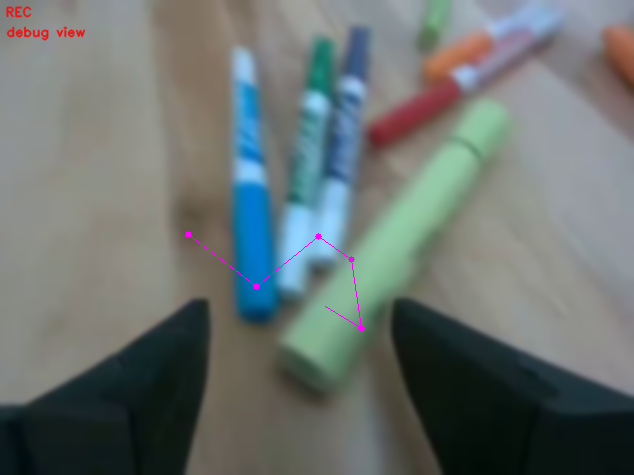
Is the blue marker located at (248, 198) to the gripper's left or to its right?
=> Going by the photo, left.
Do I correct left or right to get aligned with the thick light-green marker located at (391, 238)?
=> The answer is right.
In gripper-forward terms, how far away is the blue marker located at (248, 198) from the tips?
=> That'd be 4.0 cm.
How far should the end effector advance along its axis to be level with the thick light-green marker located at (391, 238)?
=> 1.8 cm.
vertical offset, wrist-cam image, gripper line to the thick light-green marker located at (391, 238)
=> It's 1.3 cm up.
